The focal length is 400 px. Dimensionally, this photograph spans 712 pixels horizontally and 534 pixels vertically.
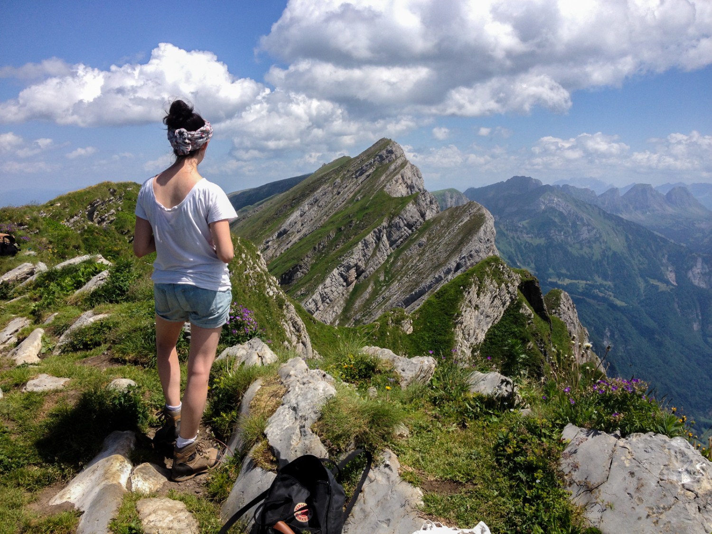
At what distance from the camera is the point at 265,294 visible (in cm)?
3184

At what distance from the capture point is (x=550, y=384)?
6.29m

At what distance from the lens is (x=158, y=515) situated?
389cm

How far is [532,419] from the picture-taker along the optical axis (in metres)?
5.52

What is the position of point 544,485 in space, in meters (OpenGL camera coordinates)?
(2.11, -2.45, -4.50)

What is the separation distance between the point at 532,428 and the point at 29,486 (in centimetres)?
598

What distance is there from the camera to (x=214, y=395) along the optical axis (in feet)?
20.5

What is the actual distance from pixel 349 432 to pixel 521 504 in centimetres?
203

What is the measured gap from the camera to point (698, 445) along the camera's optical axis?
16.6 ft

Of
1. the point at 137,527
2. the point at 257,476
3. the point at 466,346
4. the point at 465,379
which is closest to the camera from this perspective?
the point at 137,527

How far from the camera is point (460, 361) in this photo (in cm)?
807

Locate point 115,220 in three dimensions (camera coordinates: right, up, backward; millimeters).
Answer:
(-14829, 2834, -24656)

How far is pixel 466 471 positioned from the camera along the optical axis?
4859 mm

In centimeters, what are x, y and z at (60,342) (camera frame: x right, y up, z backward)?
(-639, -164, -866)

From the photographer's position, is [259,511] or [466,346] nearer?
[259,511]

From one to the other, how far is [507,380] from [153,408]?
557 cm

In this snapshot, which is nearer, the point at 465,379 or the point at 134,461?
the point at 134,461

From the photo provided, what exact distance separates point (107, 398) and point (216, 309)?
2728mm

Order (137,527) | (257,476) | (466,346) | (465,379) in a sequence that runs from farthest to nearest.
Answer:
(466,346) → (465,379) → (257,476) → (137,527)

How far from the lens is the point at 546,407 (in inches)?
228

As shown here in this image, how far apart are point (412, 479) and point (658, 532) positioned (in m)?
2.38

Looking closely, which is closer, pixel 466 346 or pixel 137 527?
pixel 137 527

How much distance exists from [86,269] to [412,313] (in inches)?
2168
